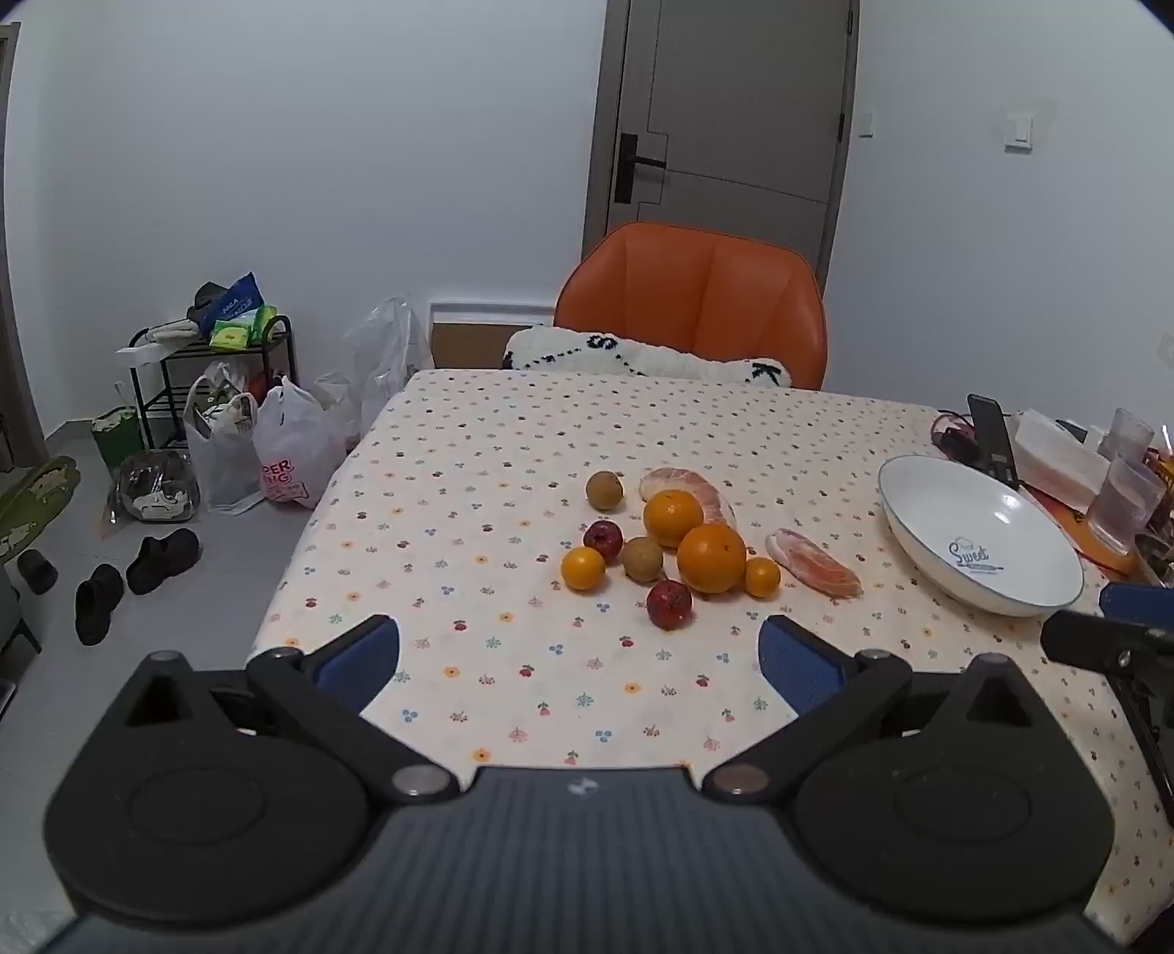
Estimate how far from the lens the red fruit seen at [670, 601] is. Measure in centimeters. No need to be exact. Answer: It's roughly 29 centimeters from the lens.
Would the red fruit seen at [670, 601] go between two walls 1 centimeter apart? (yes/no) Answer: No
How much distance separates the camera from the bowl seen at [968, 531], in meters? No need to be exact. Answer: Maybe 0.39 meters.
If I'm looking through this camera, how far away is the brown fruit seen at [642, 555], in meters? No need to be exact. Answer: I'd estimate 0.32 meters.
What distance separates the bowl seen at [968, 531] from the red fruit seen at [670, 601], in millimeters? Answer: 310 millimeters or so.
